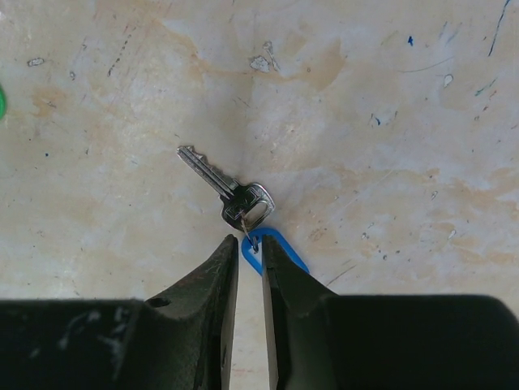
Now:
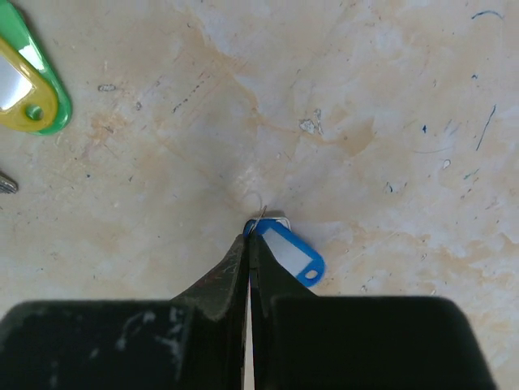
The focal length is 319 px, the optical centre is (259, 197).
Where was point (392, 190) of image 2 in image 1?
[380, 122]
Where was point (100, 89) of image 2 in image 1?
[29, 65]
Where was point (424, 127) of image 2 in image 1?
[410, 39]
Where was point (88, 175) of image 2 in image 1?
[47, 154]
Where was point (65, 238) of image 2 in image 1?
[44, 216]
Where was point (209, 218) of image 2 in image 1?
[175, 181]
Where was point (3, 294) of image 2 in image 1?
[9, 271]
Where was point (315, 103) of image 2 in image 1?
[263, 35]
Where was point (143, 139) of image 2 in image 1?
[87, 109]
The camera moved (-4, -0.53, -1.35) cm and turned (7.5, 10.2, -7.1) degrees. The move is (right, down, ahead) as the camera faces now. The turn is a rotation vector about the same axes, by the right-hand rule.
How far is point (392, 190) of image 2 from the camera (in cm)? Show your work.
Same point in image 1: (380, 122)
Lens distortion: small
Corrected for the turn = (380, 122) rotated by (-7.5, -10.2, 7.1) degrees = (322, 179)
Disparity in x = 322 - 392 = -70 px
Pixels from centre = 322 - 259 = 63 px
Depth = (focal length * move right - pixels from centre * move ahead) / disparity = (319 * (-4) - 63 * (-1.35)) / (-70) = (-1276 - (-85.05)) / (-70) = -1190.95 / (-70) = 17.0 cm
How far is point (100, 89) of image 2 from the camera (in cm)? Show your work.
Same point in image 1: (29, 65)
Lens distortion: small
Corrected for the turn = (29, 65) rotated by (-7.5, -10.2, 7.1) degrees = (-35, 62)
Disparity in x = -35 - 100 = -135 px
Pixels from centre = -35 - 259 = -294 px
Depth = (focal length * move right - pixels from centre * move ahead) / disparity = (319 * (-4) - (-294) * (-1.35)) / (-135) = (-1276 - 396.9) / (-135) = -1672.9 / (-135) = 12.4 cm
